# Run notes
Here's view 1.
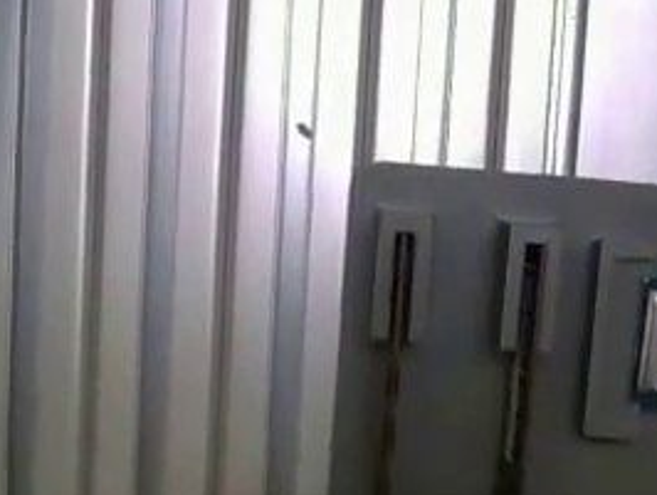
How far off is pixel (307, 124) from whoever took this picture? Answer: 29.7 centimetres
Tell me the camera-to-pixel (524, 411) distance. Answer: 28.5 centimetres
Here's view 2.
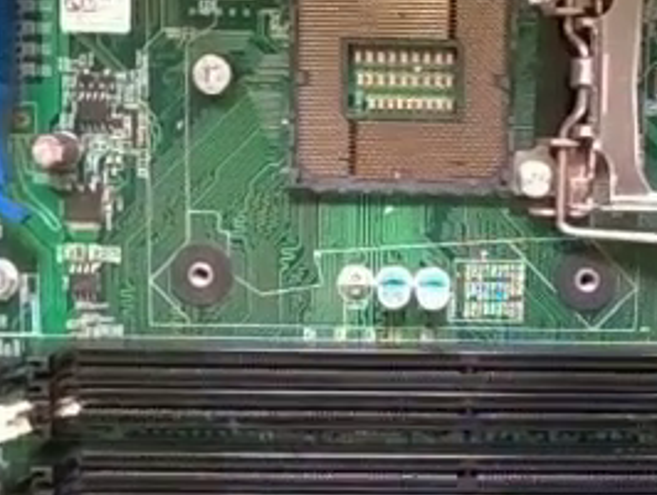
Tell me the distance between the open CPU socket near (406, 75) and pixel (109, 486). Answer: 9.7 centimetres
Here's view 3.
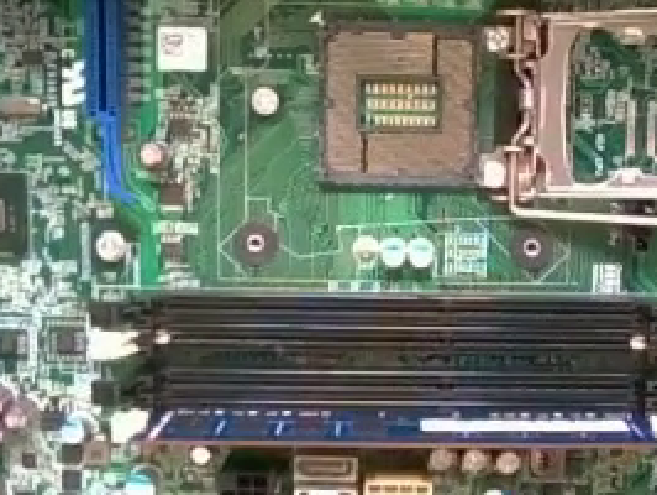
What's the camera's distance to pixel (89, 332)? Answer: 25.3 centimetres
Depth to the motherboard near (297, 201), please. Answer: 26.5 centimetres
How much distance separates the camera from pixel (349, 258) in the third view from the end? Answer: 29.3 centimetres
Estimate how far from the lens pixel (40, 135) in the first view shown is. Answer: 30.1 centimetres
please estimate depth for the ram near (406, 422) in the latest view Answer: 25.2 centimetres
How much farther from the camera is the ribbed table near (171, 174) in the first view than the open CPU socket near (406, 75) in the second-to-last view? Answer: 11.6 centimetres
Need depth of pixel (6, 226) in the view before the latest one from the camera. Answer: 19.2 centimetres
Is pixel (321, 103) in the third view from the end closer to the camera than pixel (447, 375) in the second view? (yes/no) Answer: no
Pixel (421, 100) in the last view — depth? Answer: 25.9 centimetres
